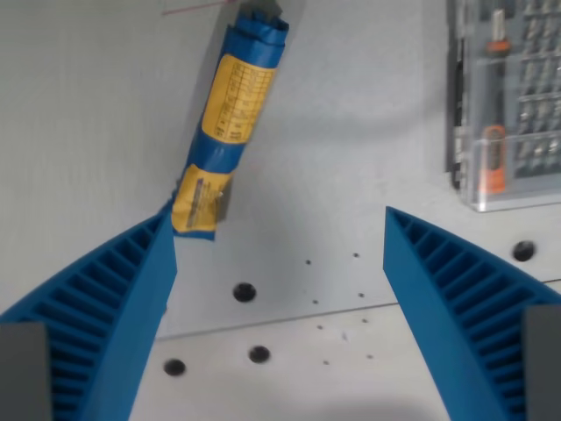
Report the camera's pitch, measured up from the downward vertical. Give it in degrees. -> Around 26°.
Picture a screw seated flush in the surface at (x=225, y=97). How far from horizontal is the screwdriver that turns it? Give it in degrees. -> Around 65°.
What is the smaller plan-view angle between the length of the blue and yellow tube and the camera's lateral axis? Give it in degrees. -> Around 69°.
